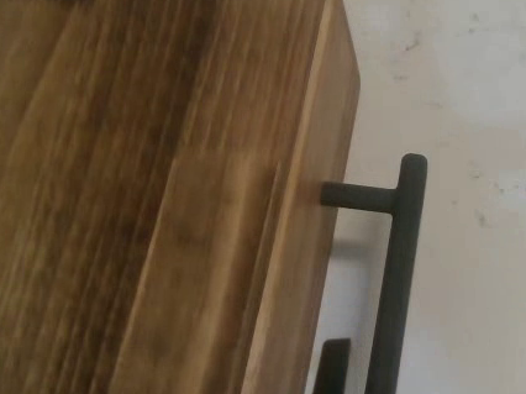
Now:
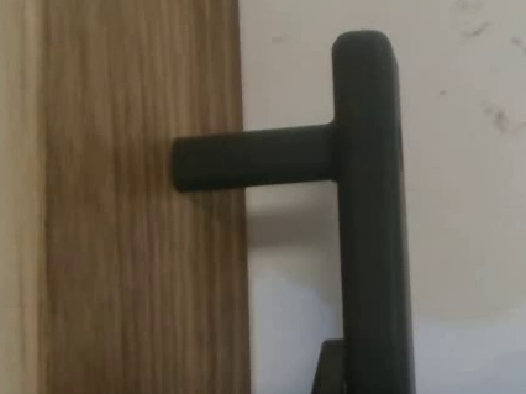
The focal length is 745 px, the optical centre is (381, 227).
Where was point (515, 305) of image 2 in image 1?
[472, 311]
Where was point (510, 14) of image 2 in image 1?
[496, 172]
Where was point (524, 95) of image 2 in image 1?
[496, 211]
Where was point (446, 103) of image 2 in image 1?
[456, 206]
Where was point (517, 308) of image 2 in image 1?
[473, 313]
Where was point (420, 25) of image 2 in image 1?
[451, 167]
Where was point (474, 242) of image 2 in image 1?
[457, 277]
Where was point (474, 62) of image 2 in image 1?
[474, 190]
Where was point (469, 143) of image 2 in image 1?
[464, 228]
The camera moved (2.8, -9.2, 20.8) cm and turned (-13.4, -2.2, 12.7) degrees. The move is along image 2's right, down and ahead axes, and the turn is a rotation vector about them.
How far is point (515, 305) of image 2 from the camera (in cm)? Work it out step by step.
Match in image 1: (472, 311)
Lens distortion: small
With the camera's turn undone = (472, 311) rotated by (13.4, 2.2, -12.7) degrees = (499, 112)
Shift in y = 112 - 305 = -193 px
Pixels from centre = 112 - 227 = -115 px
Depth = (focal length * move down - pixels from centre * move ahead) / shift = (745 * (-9.2) - (-115) * 20.8) / (-193) = (-6854 - (-2392)) / (-193) = -4462 / (-193) = 23.1 cm
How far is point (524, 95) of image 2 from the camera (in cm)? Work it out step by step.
Match in image 1: (496, 211)
Lens distortion: small
With the camera's turn undone = (496, 211) rotated by (13.4, 2.2, -12.7) degrees = (504, 3)
Shift in y = 3 - 95 = -92 px
Pixels from centre = 3 - 227 = -224 px
Depth = (focal length * move down - pixels from centre * move ahead) / shift = (745 * (-9.2) - (-224) * 20.8) / (-92) = (-6854 - (-4659.2)) / (-92) = -2194.8 / (-92) = 23.9 cm
